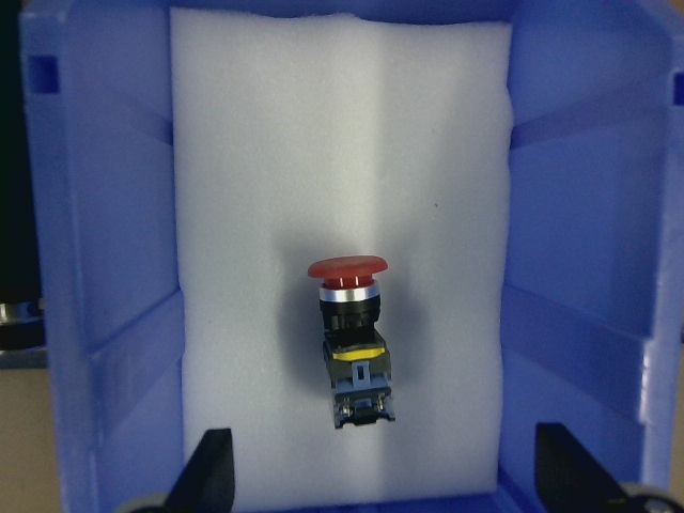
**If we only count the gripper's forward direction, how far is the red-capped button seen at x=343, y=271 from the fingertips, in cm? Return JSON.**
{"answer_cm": 7.8}

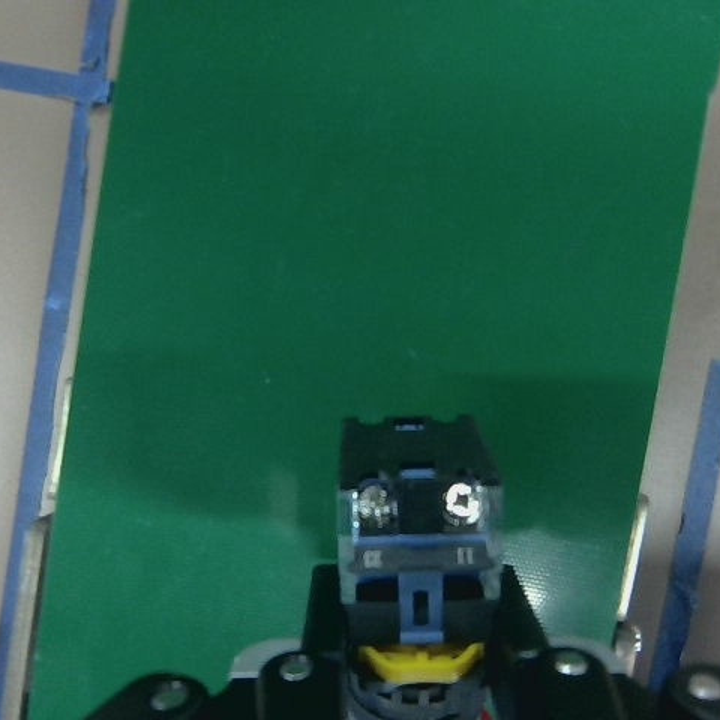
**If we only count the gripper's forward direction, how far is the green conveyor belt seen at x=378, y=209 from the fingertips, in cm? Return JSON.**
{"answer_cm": 4.1}

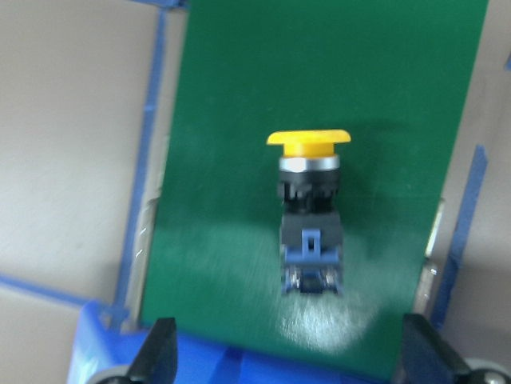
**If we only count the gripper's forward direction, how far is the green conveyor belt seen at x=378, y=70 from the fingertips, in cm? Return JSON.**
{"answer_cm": 9.8}

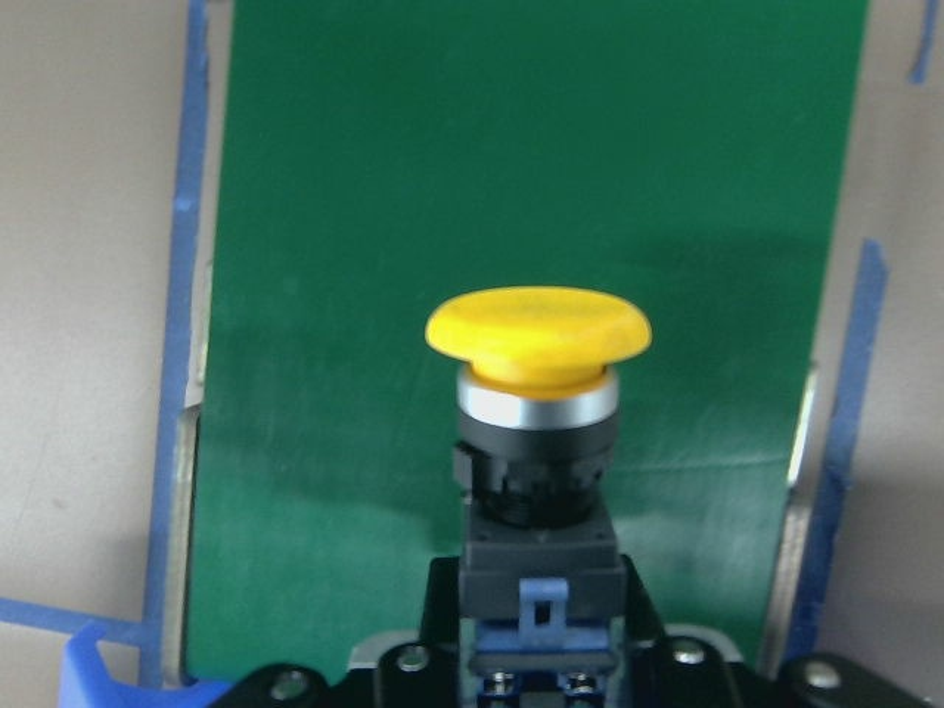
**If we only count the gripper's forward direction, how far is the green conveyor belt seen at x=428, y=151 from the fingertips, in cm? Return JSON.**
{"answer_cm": 2.6}

